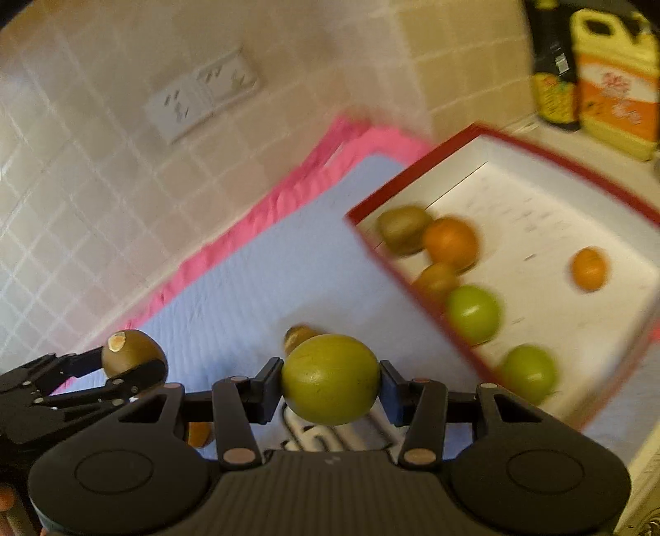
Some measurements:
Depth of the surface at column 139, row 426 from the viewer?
5.9 cm.
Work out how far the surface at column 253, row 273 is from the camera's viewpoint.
44.4 cm.
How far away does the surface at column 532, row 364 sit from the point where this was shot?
18.3 cm.
